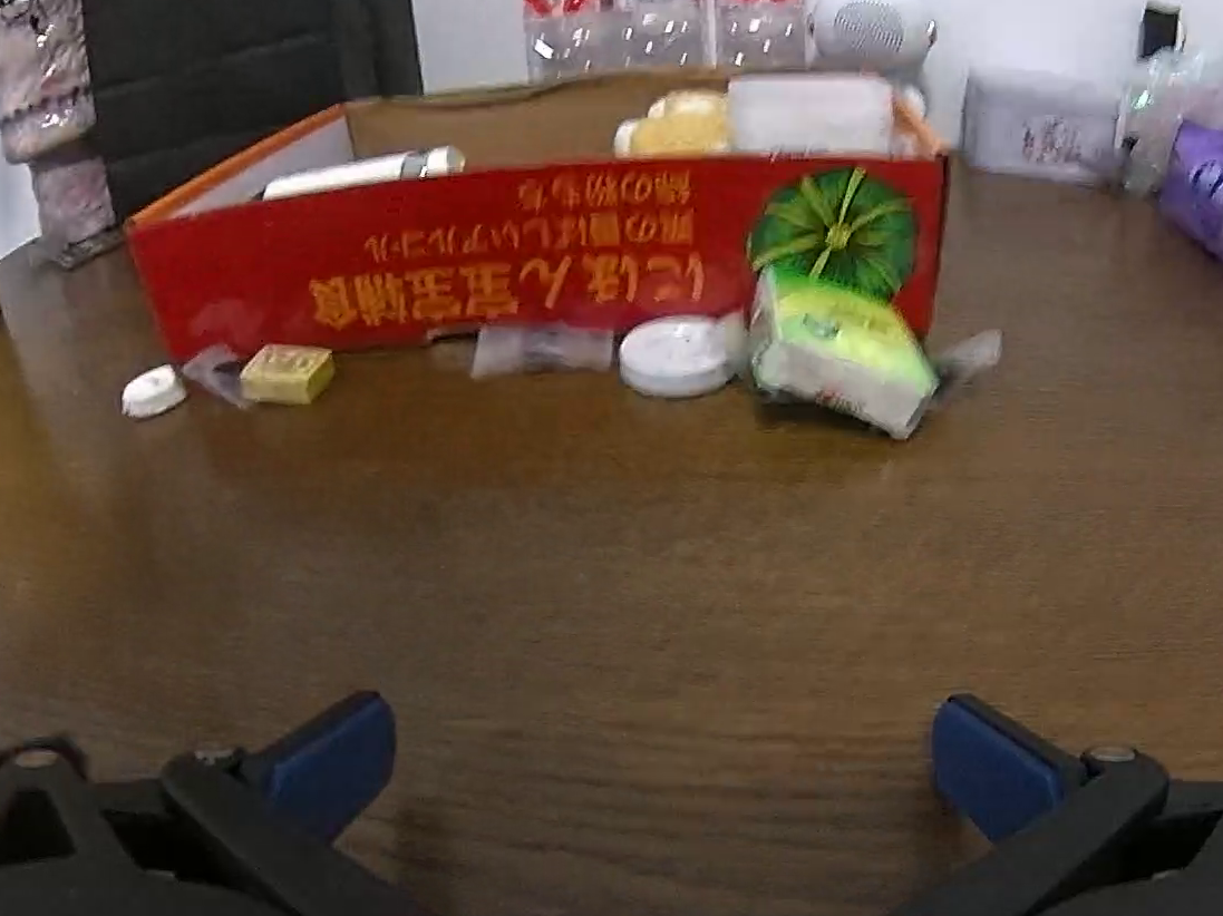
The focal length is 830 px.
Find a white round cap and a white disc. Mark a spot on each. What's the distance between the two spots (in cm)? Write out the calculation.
White round cap: at (154, 391), depth ~ 28.8 cm
White disc: at (680, 358), depth ~ 27.0 cm
Gap in the image plane ~ 21.3 cm
Depth gap = 28.8 - 27.0 = 1.8 cm
Straight-line distance = sqrt(gap in the image plane**2 + depth gap**2) = sqrt(21.3**2 + 1.8**2) = 21.4 cm
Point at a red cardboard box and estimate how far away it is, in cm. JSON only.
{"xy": [488, 278], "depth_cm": 28.8}
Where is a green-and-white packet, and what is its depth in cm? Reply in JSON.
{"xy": [840, 350], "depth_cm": 22.6}
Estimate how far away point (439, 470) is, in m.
0.24
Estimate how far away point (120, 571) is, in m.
0.21
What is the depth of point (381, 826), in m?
0.15
